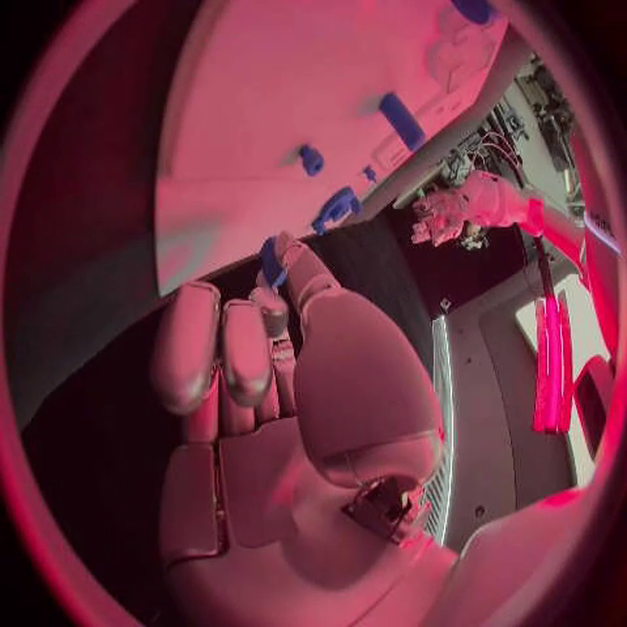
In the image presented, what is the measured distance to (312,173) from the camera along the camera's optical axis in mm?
96

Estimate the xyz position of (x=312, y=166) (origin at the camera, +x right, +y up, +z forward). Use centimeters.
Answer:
(0.3, 7.0, 9.2)

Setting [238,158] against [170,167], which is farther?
[238,158]

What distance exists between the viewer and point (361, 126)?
0.349 feet

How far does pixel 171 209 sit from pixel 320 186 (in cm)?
15.5

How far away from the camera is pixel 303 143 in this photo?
0.090m

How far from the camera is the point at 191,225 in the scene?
0.325 ft

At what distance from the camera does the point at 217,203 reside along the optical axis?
3.97 inches

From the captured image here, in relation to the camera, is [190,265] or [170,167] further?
[190,265]

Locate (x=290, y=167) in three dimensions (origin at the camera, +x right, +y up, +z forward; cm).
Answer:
(-1.2, 7.9, 10.5)

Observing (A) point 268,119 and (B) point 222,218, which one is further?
(B) point 222,218

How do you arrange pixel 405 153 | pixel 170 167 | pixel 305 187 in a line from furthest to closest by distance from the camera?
pixel 405 153, pixel 305 187, pixel 170 167

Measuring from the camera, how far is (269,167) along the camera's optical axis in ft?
0.302

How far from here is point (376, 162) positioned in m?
0.210

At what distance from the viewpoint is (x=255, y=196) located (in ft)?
0.406

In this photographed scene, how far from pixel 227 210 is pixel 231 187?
0.81 inches

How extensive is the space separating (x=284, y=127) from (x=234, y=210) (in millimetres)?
69

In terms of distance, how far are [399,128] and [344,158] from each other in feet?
0.224

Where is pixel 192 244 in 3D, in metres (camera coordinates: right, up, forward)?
(-0.090, 0.042, 0.116)

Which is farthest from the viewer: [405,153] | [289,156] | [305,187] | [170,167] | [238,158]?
[405,153]

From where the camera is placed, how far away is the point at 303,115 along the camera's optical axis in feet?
0.230

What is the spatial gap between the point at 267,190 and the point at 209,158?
7.3cm

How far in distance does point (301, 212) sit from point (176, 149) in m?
0.181
